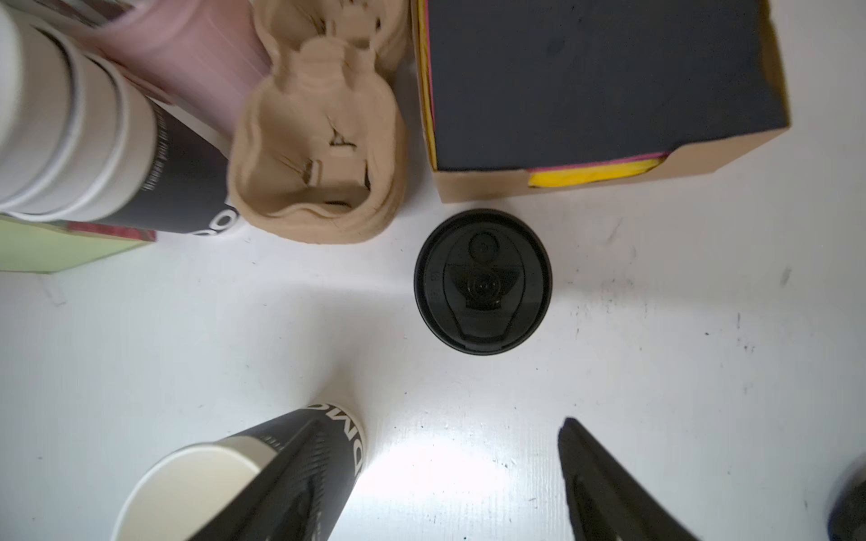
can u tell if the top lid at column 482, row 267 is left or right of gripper Right.
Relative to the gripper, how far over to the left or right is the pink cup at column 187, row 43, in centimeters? Left by 14.7 cm.
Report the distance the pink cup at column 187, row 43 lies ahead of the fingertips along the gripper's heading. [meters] Around 0.148 m.
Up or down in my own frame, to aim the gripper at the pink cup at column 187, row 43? Up.
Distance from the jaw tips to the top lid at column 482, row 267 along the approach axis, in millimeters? Around 108 mm.
